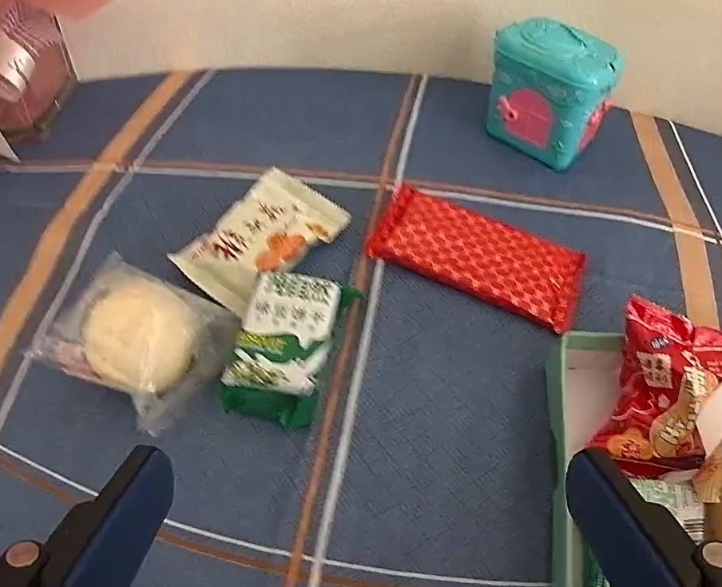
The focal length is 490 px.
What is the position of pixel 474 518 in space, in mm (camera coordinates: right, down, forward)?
(50, 99, 196)

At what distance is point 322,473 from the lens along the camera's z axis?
211 millimetres

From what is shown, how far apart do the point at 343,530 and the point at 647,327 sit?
163mm

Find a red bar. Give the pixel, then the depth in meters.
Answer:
[476, 257], 0.265 meters

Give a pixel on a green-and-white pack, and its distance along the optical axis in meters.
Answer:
[283, 347], 0.220 meters

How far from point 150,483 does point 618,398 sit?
0.216 m

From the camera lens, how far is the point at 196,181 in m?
0.326

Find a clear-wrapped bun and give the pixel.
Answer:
(136,337)

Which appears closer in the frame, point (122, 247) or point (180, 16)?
point (122, 247)

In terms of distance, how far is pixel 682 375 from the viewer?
0.179 metres

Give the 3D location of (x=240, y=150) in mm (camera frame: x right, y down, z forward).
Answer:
(-89, -106, 344)

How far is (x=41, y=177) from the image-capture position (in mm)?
349

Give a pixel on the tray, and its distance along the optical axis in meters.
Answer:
[556,395], 0.209 meters

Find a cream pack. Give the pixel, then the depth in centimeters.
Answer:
[259, 237], 26.8 centimeters

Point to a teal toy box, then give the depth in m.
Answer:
[552, 101], 0.289 m

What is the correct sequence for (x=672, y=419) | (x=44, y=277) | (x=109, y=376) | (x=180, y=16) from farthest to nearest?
(x=180, y=16) > (x=44, y=277) > (x=109, y=376) > (x=672, y=419)

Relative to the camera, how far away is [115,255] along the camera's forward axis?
29.0 cm

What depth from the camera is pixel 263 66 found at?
1.384 feet

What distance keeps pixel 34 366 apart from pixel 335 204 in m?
0.213

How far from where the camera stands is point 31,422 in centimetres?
22.4

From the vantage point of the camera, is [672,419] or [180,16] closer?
[672,419]

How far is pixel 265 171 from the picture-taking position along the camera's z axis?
32.8 cm

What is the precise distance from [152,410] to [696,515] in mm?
247
